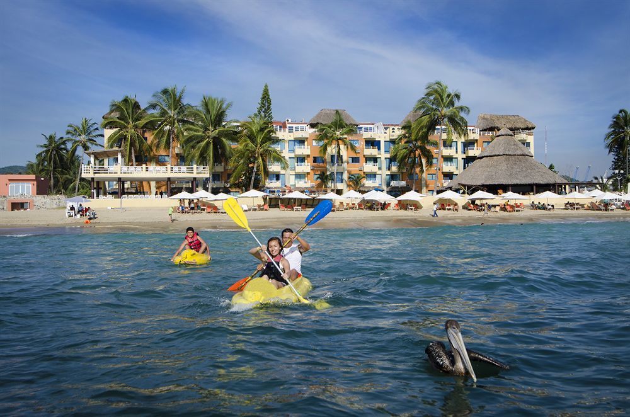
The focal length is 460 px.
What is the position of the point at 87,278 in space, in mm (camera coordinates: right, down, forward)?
(-6597, 2017, 13352)

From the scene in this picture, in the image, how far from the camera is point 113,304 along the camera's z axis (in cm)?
1010

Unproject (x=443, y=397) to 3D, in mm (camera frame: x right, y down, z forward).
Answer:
(1502, 2210, 5398)

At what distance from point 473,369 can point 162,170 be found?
43165 millimetres

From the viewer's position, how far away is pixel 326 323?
27.8ft

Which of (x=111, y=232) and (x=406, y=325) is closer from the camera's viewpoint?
(x=406, y=325)

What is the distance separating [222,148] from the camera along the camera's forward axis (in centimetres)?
4888

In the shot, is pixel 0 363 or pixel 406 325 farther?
pixel 406 325

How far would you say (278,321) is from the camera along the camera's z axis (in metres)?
8.55

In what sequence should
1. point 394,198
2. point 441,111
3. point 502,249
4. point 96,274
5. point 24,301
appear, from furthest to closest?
point 441,111 > point 394,198 > point 502,249 > point 96,274 > point 24,301

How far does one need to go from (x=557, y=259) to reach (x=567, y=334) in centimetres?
976

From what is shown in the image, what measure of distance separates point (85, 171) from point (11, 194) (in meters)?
14.9

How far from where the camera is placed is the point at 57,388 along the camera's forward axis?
5703 millimetres

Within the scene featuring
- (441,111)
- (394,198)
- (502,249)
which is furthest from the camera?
(441,111)

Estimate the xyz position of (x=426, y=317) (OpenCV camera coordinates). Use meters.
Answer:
(2.16, 2.09, 8.88)

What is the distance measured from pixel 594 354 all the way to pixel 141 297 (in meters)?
9.10

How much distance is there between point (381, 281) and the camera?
41.5 feet

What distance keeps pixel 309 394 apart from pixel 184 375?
176 cm

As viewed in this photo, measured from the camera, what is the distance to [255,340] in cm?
755

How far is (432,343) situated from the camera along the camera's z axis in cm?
636

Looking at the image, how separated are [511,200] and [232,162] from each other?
2831 cm

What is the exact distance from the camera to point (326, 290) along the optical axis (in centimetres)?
1143

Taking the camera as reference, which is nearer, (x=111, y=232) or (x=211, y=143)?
(x=111, y=232)
